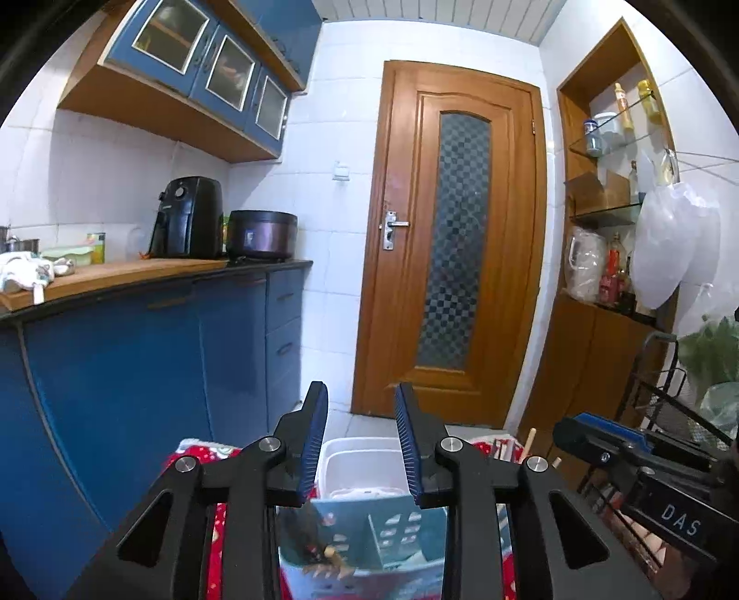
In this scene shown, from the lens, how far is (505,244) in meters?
1.200

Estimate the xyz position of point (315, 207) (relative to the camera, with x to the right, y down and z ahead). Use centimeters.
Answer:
(-23.4, -52.9, 130.4)

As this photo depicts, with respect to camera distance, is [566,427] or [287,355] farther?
[287,355]

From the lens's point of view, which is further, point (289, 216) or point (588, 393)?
point (289, 216)

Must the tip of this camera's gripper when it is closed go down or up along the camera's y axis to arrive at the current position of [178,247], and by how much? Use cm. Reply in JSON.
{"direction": "up", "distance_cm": 24.9}

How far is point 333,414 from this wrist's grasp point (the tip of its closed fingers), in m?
1.441

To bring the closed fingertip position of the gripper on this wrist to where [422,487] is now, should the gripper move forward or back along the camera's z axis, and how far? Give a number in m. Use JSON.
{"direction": "back", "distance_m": 0.063}

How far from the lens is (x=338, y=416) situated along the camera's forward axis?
145.7 centimetres

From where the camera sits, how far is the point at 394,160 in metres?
1.180

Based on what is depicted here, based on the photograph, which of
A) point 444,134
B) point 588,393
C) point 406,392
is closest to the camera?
point 406,392

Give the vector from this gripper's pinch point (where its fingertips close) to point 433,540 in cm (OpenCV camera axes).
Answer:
(6.2, 16.2, 5.8)

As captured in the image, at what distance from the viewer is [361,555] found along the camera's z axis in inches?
7.40

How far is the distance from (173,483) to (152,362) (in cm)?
58.1

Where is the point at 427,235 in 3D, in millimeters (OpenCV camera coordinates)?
(289, -366, 1240)

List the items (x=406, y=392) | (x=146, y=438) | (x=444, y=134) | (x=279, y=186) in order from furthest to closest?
(x=279, y=186) > (x=444, y=134) > (x=146, y=438) > (x=406, y=392)

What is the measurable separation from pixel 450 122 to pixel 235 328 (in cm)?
130.6

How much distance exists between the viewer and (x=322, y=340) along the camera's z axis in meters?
1.442

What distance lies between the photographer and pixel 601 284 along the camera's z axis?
2.572 feet

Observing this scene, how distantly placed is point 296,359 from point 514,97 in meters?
1.823

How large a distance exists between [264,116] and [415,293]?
109.8 cm

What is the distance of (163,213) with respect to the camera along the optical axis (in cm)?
69.6

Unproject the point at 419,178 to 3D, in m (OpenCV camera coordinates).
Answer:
(0.256, -0.631, 1.187)

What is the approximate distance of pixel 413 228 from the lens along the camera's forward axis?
4.069 feet

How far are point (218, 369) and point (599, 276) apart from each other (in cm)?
138.5

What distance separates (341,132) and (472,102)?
69.0cm

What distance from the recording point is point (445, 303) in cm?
130.3
